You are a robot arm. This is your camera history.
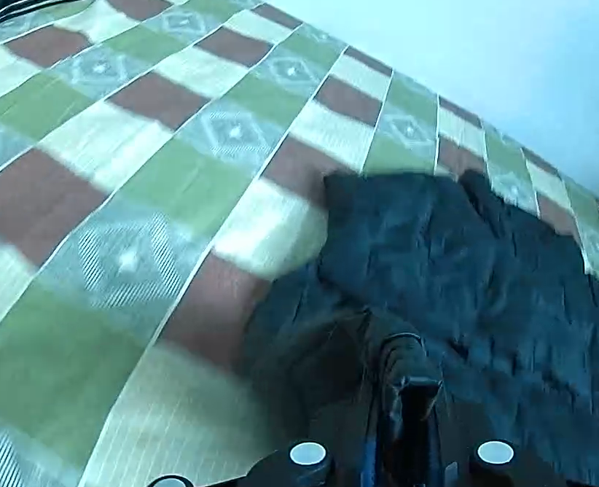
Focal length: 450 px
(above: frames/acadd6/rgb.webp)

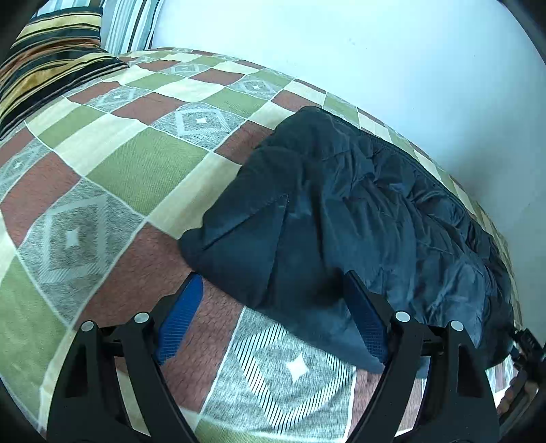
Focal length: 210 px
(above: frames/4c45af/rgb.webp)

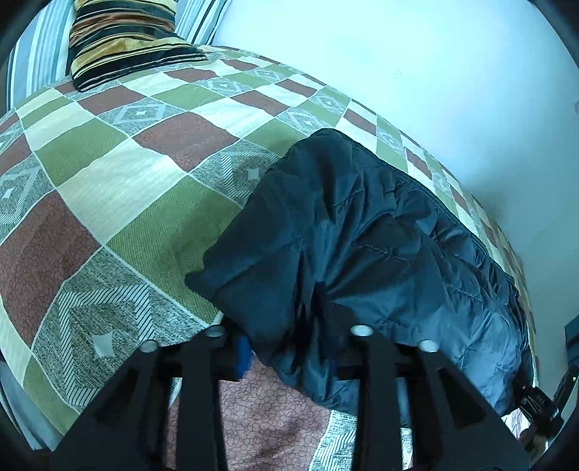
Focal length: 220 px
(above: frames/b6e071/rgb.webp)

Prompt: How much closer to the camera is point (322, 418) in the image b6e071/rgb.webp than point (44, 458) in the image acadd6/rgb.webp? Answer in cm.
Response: 8.6 centimeters.

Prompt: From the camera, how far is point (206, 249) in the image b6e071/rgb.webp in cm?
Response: 16.8 centimeters.

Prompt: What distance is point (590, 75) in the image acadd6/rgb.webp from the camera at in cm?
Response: 67.7 centimeters.

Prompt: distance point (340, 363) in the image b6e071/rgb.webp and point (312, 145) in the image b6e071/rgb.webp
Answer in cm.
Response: 18.3 centimeters.

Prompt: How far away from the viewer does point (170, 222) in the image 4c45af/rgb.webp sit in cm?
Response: 16.2 centimeters.

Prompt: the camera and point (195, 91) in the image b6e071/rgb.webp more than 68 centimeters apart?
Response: No.

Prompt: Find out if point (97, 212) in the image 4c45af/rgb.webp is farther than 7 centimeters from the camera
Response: Yes.

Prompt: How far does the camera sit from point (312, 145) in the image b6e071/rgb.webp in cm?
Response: 19.6 centimeters.

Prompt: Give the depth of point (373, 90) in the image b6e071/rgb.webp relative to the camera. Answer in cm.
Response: 59.9 centimeters.

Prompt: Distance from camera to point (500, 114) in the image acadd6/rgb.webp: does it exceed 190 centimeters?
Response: No.

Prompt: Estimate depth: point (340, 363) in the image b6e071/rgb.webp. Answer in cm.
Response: 6.5 centimeters.

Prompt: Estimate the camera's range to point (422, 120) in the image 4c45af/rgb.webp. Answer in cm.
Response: 47.6 centimeters.

